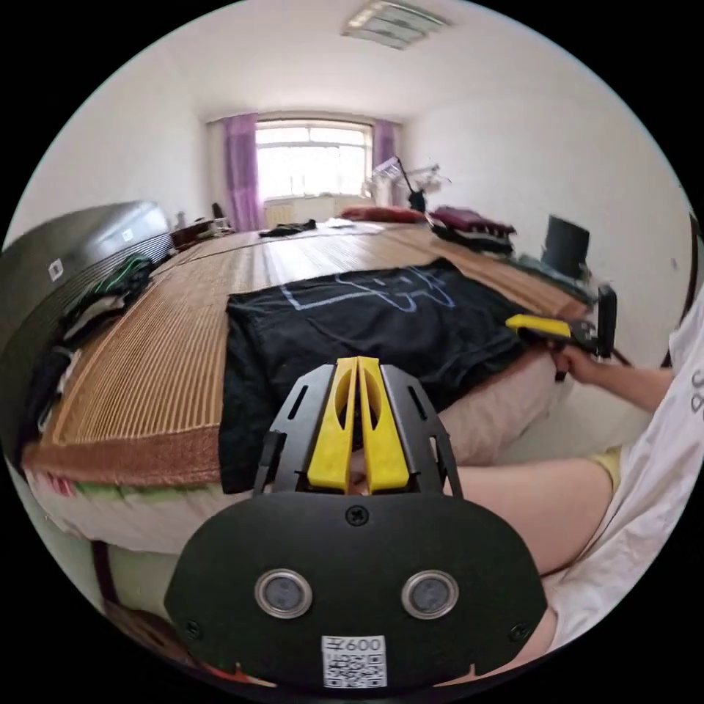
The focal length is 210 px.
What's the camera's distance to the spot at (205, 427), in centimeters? 24.0
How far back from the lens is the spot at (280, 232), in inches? 57.2
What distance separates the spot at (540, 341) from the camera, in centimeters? 43.1
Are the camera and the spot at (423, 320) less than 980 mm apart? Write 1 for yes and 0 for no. 1
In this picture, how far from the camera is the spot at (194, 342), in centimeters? 38.8
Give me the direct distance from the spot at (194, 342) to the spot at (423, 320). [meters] 0.521
